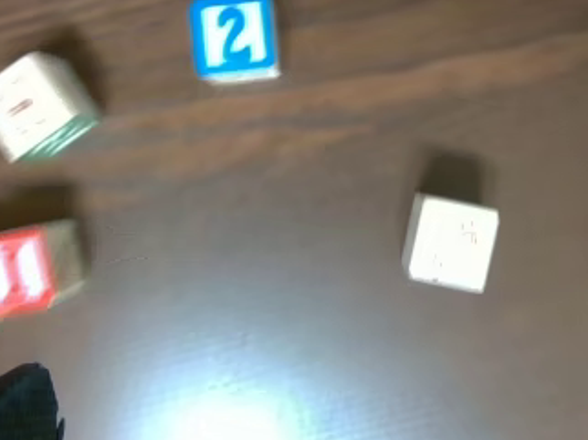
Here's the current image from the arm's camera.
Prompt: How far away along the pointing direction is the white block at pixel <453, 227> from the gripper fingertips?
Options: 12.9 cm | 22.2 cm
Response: 12.9 cm

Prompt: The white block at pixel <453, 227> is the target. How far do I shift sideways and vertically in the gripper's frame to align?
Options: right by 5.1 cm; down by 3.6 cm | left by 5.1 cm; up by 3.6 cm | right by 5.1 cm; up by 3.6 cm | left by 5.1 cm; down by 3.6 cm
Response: right by 5.1 cm; down by 3.6 cm

